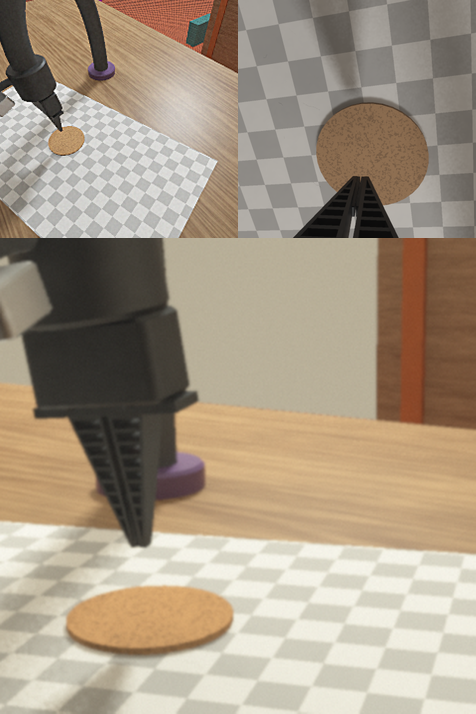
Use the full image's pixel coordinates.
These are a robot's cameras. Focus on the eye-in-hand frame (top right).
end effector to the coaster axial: 4 cm
